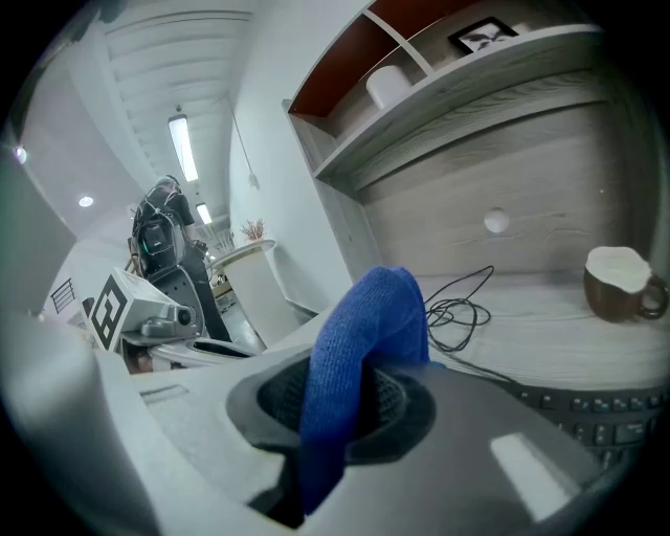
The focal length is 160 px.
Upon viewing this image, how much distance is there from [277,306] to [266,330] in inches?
7.51

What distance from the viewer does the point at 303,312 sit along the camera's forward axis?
5.015 ft

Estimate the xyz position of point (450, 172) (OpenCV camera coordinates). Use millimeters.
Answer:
(231, -193, 248)

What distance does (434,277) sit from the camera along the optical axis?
356 mm

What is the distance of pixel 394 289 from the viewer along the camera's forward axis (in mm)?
97

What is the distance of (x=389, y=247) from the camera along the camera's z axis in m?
0.439

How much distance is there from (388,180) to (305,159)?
0.216 meters

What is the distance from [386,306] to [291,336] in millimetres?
338

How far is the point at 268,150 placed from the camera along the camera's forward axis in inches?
32.51

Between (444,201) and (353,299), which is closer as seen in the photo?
(353,299)

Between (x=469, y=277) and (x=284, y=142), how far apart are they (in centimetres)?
96.7

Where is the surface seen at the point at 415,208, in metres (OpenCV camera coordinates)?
(0.188, -0.140, 0.341)

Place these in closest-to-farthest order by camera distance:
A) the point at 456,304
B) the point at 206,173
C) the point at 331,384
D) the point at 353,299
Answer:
1. the point at 331,384
2. the point at 353,299
3. the point at 456,304
4. the point at 206,173

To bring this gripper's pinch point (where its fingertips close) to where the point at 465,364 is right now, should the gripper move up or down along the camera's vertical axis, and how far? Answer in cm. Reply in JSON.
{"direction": "down", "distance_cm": 5.9}

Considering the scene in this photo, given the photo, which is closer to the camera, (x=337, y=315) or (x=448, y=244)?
(x=337, y=315)

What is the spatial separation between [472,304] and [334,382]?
25.5cm

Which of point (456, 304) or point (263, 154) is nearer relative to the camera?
point (456, 304)

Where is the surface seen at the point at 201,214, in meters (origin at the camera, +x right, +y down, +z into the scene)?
(-3.022, -1.203, 2.808)

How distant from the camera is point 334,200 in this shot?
38.3 centimetres

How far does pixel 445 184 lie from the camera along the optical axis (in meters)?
0.268

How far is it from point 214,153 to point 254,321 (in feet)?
8.651

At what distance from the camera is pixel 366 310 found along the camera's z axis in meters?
0.087

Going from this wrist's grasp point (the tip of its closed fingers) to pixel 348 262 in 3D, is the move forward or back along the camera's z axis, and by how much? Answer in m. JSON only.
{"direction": "forward", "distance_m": 0.288}

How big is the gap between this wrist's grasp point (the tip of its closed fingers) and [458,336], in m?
0.191

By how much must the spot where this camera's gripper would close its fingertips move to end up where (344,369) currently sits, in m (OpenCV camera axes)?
(0.011, -0.003, -0.037)

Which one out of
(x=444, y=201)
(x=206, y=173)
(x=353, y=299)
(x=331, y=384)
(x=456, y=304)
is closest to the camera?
(x=331, y=384)

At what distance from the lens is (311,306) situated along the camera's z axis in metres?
1.285
